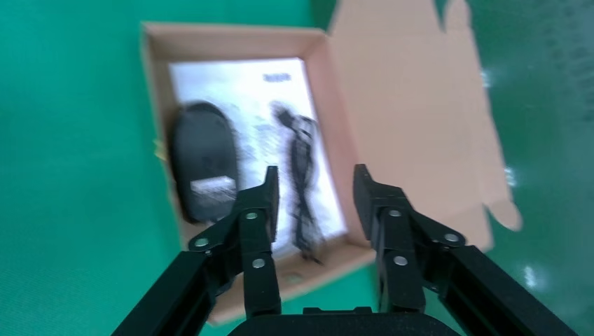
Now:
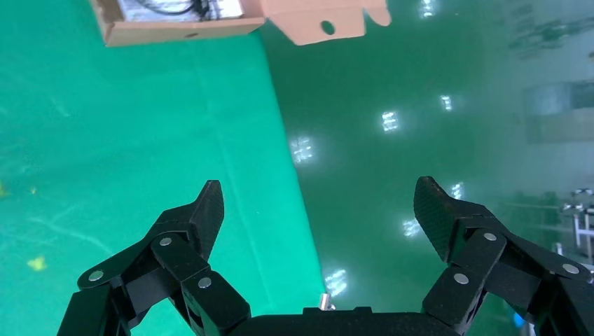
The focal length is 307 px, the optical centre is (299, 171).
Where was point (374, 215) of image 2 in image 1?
out of view
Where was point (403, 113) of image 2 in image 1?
hidden
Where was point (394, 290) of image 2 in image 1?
out of view
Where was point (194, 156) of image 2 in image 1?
out of view
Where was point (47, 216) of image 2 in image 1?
out of view
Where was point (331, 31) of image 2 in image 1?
hidden
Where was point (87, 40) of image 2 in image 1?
hidden
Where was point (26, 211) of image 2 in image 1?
out of view
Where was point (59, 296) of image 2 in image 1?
out of view
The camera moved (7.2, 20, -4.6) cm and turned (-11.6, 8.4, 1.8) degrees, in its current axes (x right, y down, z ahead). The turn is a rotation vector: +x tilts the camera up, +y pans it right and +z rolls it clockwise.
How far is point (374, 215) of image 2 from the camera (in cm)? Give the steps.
In image 1: out of view, so can't triangulate
Depth by eye ~ 52.6 cm
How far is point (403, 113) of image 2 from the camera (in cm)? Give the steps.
In image 1: hidden, so can't triangulate
Depth by eye ~ 54.6 cm
